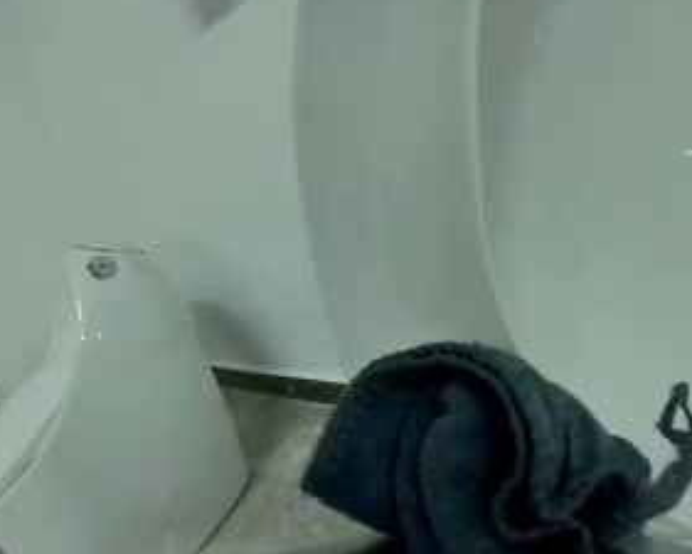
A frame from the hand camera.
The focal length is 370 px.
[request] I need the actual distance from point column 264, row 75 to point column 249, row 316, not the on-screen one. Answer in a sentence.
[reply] From point column 264, row 75 to point column 249, row 316 it is 0.564 meters.
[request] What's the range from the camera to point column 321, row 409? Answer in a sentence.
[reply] Point column 321, row 409 is at a depth of 1.003 meters.
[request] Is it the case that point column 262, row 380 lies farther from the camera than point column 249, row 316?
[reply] yes
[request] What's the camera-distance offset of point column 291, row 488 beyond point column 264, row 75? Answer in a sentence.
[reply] The range offset of point column 291, row 488 beyond point column 264, row 75 is 0.196 meters.
